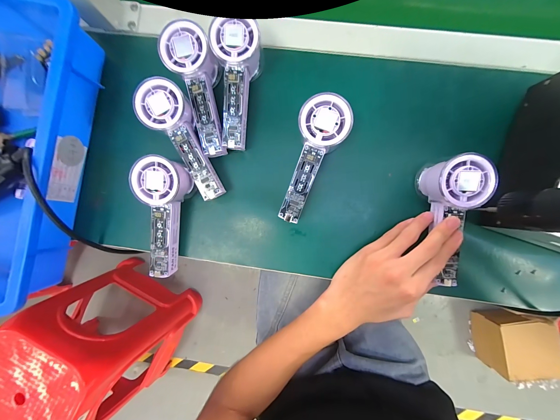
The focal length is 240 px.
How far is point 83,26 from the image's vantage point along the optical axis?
330mm

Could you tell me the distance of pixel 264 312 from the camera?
1.463ft

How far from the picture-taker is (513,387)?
971 millimetres

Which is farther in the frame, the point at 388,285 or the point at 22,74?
the point at 22,74

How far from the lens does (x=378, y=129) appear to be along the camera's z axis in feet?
1.040

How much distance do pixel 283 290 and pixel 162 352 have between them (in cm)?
80.6

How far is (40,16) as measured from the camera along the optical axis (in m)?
0.293

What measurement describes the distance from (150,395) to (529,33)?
307.6 cm

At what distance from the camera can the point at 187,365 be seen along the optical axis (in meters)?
1.133

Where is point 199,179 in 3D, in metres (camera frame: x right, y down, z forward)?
(-0.099, -0.038, 0.290)

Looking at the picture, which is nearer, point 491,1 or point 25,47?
point 25,47

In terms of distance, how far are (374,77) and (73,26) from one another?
0.363 m

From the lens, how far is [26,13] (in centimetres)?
29.3

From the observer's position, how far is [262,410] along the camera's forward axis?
1.110 feet

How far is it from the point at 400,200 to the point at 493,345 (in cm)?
108.7

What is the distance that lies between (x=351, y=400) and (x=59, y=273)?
455 millimetres

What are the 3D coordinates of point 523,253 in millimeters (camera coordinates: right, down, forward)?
(304, 54, 296)

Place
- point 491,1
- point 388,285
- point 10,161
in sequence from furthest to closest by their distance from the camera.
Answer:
1. point 491,1
2. point 10,161
3. point 388,285

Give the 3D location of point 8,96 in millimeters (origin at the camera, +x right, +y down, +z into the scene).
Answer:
(-361, -151, 313)

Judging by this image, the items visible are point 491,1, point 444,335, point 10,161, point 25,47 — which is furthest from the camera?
point 491,1

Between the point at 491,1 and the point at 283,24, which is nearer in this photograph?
the point at 283,24

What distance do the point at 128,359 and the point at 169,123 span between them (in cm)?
80.4

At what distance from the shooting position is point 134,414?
147.1 centimetres
